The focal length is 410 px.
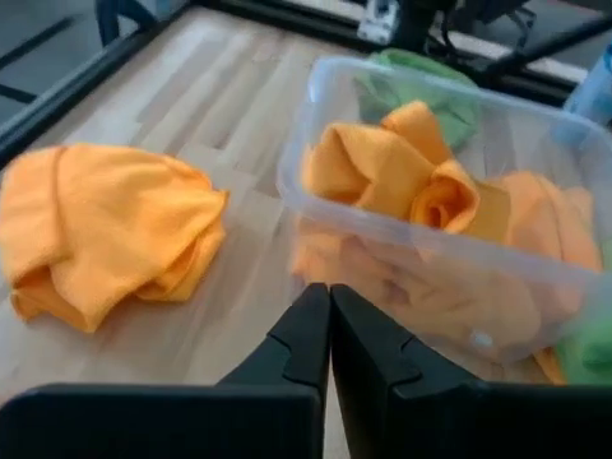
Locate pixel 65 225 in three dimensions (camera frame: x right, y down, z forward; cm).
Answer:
(-18.4, -0.3, 31.0)

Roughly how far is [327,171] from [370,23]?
554mm

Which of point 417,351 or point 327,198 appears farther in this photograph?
point 327,198

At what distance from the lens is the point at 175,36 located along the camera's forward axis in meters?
0.623

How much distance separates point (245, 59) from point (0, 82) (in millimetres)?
1847

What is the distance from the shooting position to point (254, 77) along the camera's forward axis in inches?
23.14

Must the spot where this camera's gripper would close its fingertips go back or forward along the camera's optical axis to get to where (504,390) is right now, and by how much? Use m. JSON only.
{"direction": "back", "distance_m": 0.073}

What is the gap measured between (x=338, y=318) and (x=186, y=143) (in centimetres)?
43.0

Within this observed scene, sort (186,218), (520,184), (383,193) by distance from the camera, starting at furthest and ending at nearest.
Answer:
(520,184)
(186,218)
(383,193)

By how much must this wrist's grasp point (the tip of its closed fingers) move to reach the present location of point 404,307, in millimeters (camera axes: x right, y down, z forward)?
(66, 38, 200)

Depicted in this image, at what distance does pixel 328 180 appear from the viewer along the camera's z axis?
26.5cm

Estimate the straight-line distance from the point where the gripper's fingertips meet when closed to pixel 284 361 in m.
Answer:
0.047

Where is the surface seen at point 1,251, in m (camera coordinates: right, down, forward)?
(-0.230, 0.017, 0.303)

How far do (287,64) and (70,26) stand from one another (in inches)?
88.47

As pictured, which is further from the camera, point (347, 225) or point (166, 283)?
point (166, 283)

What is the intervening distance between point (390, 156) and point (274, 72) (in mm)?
392

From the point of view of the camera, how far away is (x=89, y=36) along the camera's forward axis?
2.213 m

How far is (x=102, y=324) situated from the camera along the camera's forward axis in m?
0.321

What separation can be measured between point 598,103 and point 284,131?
416mm

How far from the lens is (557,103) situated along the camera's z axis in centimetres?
66.8

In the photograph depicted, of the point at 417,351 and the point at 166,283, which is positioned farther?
the point at 166,283

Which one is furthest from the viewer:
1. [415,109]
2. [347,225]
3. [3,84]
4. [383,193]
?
[3,84]

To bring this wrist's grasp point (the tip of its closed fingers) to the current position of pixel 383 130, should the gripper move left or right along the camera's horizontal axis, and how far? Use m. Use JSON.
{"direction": "right", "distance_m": 0.045}

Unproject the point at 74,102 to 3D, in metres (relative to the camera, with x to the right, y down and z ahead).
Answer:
(-0.275, -0.151, 0.481)

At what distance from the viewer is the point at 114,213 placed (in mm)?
343

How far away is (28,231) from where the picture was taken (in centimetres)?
30.2

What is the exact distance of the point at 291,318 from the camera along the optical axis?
3.22 inches
